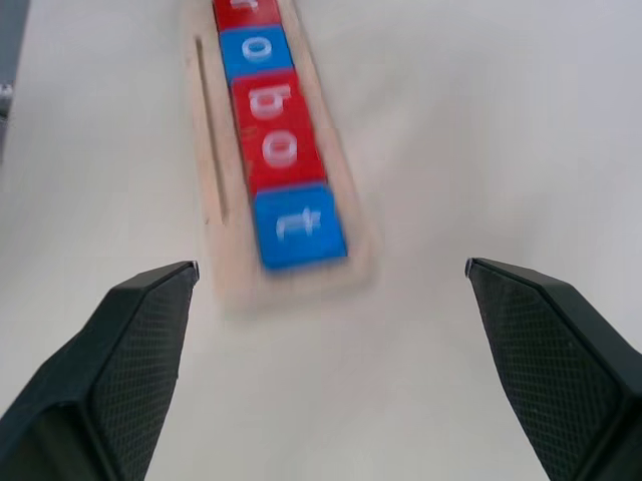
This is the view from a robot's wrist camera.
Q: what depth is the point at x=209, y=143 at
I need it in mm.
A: 170 millimetres.
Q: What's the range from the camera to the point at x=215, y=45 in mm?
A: 193 millimetres.
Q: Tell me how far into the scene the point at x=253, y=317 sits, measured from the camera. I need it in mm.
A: 146 millimetres.
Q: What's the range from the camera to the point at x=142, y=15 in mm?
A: 220 millimetres.
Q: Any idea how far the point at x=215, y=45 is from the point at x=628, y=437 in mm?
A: 207 millimetres.
